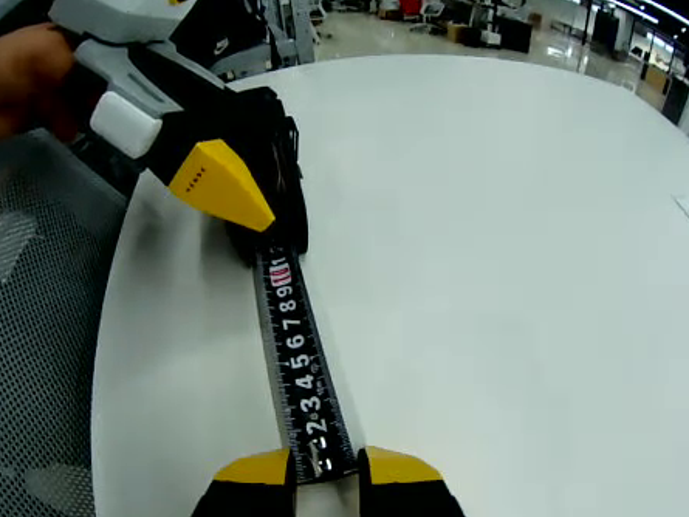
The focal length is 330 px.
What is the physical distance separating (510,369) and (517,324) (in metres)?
0.027

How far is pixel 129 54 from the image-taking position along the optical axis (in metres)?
0.131

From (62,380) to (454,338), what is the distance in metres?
0.235

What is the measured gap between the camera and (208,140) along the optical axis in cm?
13.3

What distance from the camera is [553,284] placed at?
167 mm

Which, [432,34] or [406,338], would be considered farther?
[432,34]

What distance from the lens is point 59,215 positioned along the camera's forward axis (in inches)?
7.21

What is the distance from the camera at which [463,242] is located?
191 mm

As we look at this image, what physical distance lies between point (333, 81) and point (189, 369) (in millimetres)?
392

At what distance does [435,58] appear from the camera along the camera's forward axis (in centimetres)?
48.6

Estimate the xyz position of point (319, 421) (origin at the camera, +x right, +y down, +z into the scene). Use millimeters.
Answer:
(-9, 61, 112)

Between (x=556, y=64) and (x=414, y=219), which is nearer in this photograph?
(x=414, y=219)

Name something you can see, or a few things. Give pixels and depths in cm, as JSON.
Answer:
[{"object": "case", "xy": [271, 146], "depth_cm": 15.1}]

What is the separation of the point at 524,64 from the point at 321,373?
2.389 feet

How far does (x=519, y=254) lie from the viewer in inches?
7.21

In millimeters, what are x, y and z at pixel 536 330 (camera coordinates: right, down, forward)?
(102, 35, 149)

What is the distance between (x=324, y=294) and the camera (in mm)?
170
